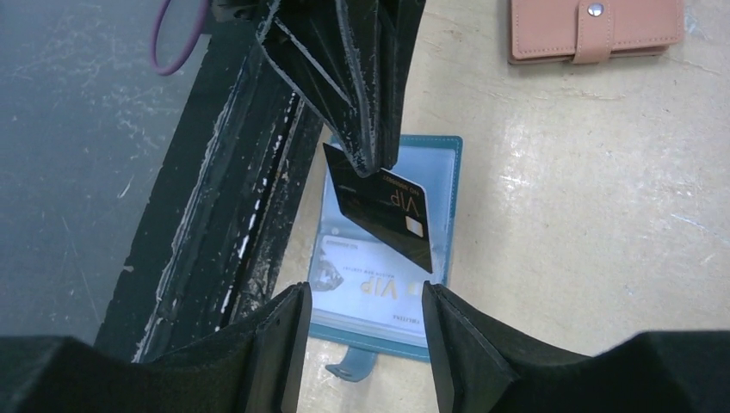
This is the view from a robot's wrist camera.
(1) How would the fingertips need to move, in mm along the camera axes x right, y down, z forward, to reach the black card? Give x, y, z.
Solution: [8, -42, 49]
